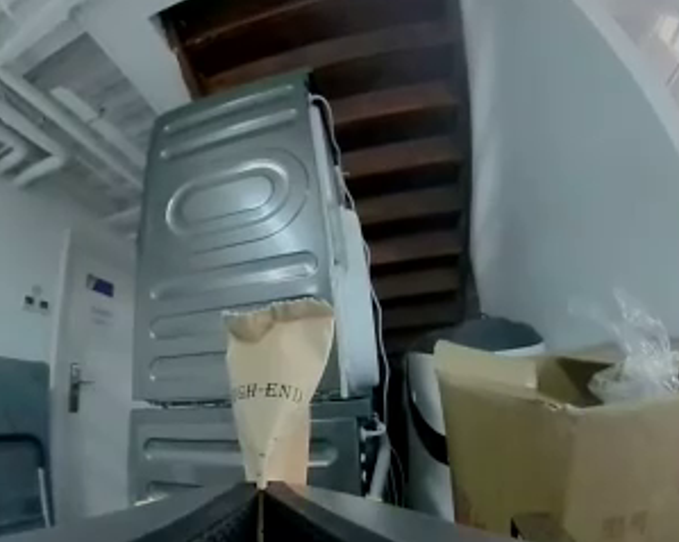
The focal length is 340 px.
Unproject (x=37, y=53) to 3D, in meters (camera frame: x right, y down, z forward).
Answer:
(-1.295, -1.051, 1.064)

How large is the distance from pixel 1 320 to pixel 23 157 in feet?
3.088

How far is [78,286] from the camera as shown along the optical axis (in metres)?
1.928

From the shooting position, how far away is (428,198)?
6.307 feet

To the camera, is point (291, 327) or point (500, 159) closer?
point (291, 327)

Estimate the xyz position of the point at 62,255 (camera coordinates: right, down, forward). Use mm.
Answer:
(-1808, -149, 1821)

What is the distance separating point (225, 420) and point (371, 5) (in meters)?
1.682

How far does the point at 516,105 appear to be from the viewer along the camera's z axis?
134.3cm

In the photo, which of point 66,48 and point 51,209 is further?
point 51,209

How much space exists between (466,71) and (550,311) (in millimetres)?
1111

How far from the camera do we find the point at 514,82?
1.305 metres

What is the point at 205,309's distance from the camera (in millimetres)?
672

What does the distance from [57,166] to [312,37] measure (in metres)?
1.544

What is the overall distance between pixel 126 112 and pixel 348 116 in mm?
1339

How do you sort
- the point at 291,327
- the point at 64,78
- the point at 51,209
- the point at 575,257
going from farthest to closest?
the point at 51,209 > the point at 64,78 > the point at 575,257 > the point at 291,327

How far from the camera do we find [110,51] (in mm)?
1190

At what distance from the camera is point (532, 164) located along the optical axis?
4.350 feet

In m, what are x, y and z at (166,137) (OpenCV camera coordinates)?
(-0.466, -0.387, 0.857)

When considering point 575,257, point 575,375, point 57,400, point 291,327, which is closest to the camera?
point 291,327

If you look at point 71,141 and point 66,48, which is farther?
point 71,141

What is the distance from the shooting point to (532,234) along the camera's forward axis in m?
1.419

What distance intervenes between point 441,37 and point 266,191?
1268 millimetres

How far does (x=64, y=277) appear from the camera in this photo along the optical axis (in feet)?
5.983
